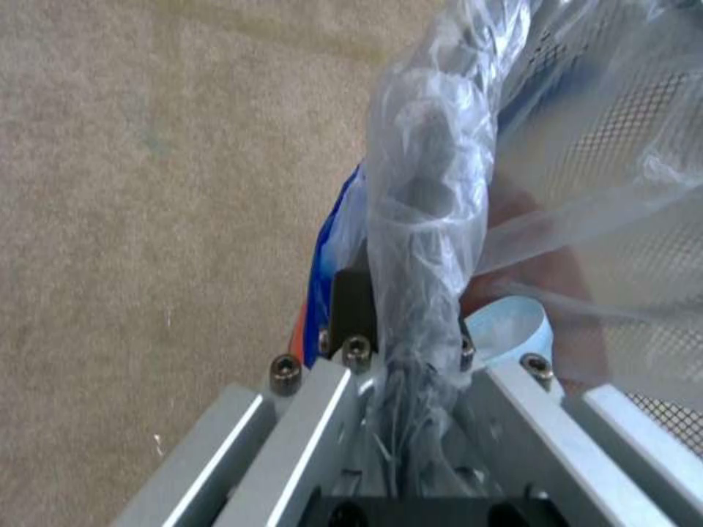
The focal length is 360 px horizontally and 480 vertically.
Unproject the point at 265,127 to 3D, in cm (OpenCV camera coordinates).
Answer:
(-13.5, -15.7, 55.9)

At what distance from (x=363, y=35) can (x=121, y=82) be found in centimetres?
45.1

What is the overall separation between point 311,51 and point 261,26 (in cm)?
9.3

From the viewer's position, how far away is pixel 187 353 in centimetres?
40.7

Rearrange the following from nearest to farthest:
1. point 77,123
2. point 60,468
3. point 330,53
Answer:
point 60,468 < point 77,123 < point 330,53

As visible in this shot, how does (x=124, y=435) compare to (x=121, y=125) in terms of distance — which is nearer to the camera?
(x=124, y=435)

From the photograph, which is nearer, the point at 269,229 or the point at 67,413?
the point at 67,413

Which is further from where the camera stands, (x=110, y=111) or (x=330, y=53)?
(x=330, y=53)

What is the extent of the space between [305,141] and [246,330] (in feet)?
0.840

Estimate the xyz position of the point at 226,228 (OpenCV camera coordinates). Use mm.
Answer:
(-167, -34, 477)

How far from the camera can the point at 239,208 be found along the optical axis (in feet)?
1.620

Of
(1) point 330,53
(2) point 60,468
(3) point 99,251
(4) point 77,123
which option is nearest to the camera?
(2) point 60,468

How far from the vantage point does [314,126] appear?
1.951 ft

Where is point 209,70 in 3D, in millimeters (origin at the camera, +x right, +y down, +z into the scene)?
(-224, -226, 561)

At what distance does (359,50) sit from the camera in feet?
2.337

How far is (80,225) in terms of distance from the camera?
41.5cm

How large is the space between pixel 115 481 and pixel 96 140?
0.315m

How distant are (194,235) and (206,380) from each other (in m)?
0.142

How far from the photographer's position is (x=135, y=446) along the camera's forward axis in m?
0.361

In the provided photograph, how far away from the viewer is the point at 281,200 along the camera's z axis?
52.2cm

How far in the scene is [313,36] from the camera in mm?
679

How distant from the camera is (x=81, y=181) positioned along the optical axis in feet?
1.423

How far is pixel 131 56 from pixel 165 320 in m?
0.316
